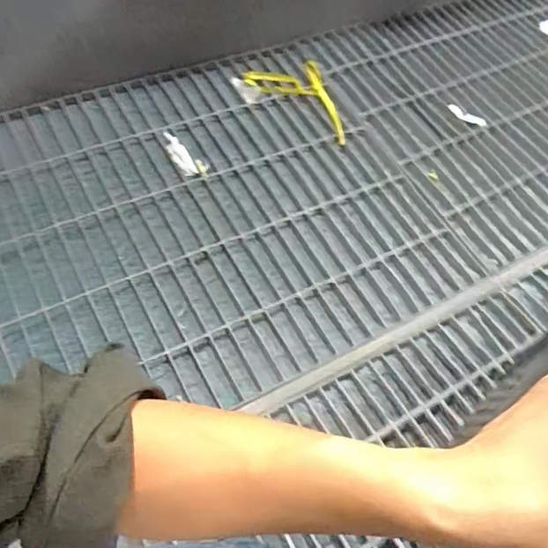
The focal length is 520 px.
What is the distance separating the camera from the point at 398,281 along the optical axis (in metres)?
1.175

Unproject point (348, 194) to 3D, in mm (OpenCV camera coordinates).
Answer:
(182, -195, 1275)

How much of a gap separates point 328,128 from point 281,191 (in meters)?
0.269

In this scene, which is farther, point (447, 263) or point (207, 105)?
point (207, 105)

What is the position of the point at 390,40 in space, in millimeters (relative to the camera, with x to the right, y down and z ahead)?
(384, -766, 1713)

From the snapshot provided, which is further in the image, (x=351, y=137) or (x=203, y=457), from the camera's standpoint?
(x=351, y=137)

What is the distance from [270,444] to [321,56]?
148.9cm

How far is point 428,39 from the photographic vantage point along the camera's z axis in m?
1.665

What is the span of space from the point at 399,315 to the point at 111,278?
0.626 m

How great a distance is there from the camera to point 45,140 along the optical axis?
4.047 ft

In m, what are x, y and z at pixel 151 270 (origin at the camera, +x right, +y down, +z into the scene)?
(-0.257, -0.008, 1.098)

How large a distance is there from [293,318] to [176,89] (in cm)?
71.3

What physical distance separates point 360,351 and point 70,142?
0.825 meters

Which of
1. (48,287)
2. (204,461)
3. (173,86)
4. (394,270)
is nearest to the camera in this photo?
(204,461)

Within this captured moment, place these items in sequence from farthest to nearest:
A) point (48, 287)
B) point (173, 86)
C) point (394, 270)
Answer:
point (173, 86) → point (394, 270) → point (48, 287)

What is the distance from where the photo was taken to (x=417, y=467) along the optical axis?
0.241 m

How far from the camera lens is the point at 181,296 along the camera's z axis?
108.1 centimetres

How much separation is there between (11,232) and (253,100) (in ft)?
2.272

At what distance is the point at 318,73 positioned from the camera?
1518mm

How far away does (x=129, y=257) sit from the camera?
43.98 inches

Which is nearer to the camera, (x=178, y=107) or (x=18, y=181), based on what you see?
(x=18, y=181)

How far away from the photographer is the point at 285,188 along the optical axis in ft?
4.246

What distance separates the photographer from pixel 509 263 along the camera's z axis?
4.091ft
